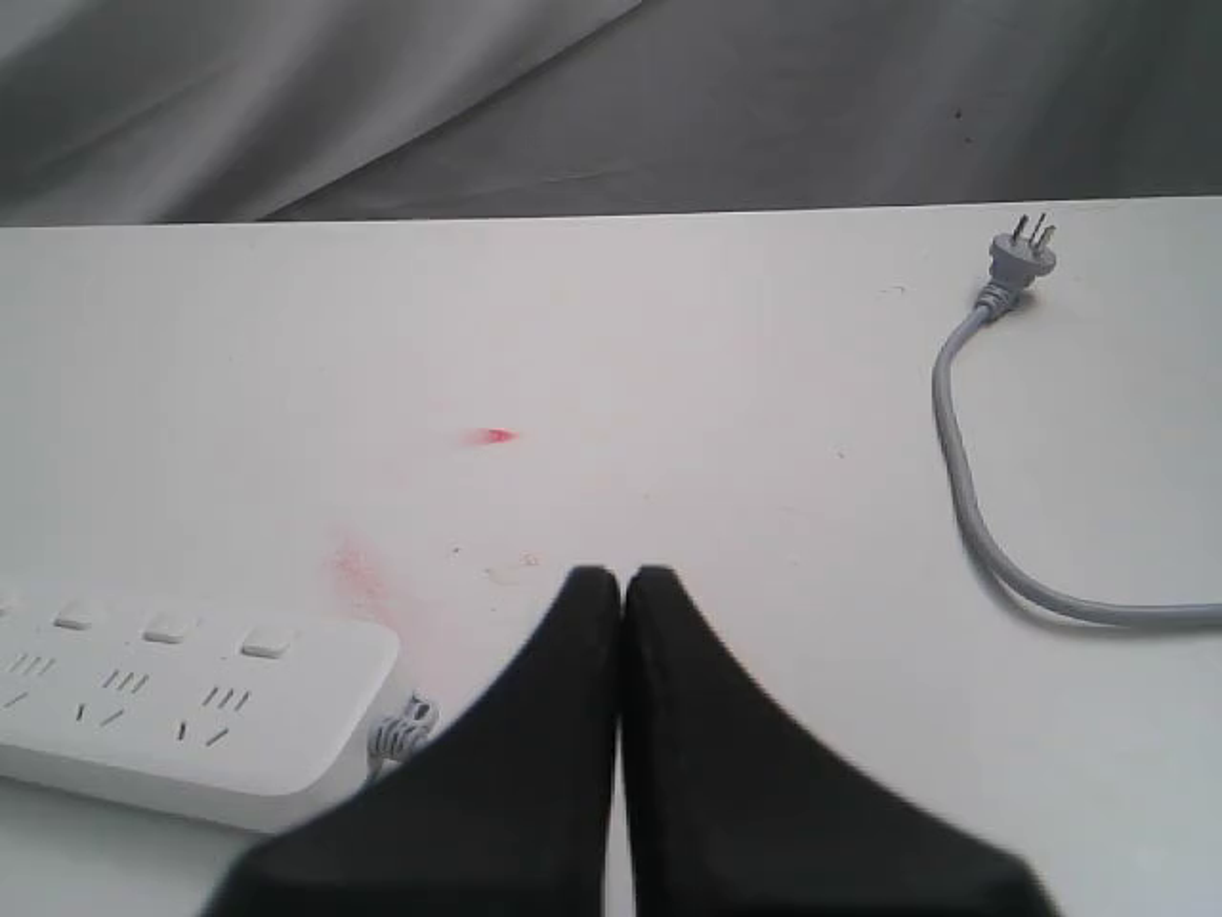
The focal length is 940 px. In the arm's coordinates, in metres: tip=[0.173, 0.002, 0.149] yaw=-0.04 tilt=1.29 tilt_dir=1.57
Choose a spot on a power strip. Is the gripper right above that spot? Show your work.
Power strip: at (176, 707)
Where the gripper would land: below the picture
Offset right in the picture: about -0.164 m
Offset up in the picture: about 0.121 m
Picture right, in the arm's axes = (cos(yaw), sin(yaw)) = (cos(-0.04), sin(-0.04)) = (0.999, -0.040)
Picture up, in the arm's axes = (-sin(yaw), cos(yaw)) = (0.040, 0.999)
Move = offset right * picture right + offset up * picture up = -0.164 * (0.999, -0.040) + 0.121 * (0.040, 0.999) = (-0.159, 0.127) m
Target = tip + move = (0.173, 0.002) + (-0.159, 0.127) = (0.014, 0.129) m
Distance to move = sqrt((-0.159)^2 + 0.127^2) = 0.203 m
Lined up (within 0.02 m)? 0.203 >= 0.02, so no
